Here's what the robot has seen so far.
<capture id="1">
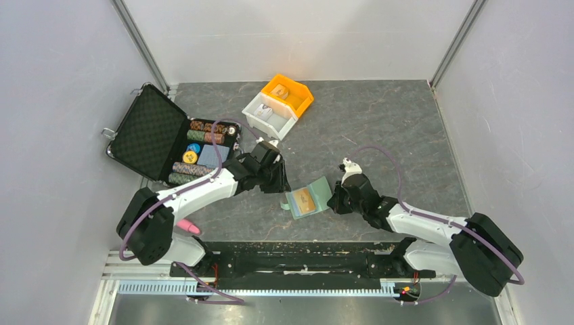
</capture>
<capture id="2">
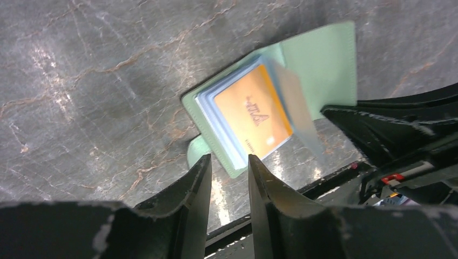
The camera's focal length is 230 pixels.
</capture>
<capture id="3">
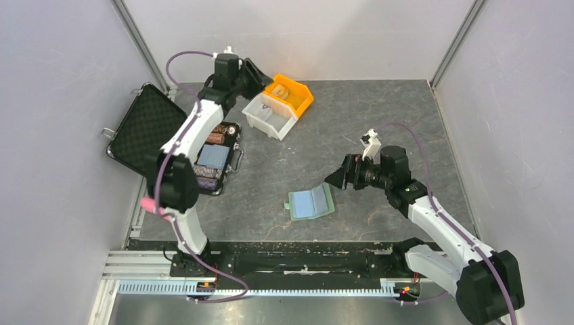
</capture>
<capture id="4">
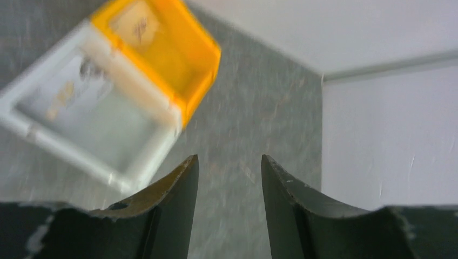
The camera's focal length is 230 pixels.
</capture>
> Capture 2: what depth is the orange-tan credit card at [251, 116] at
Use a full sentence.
The depth of the orange-tan credit card at [251, 116] is 22.3 cm.
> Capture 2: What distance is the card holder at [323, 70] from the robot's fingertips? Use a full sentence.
The gap from the gripper tips to the card holder at [323, 70] is around 13.2 cm.
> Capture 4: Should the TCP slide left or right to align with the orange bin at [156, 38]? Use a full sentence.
To reach the orange bin at [156, 38], the hand has to go left.
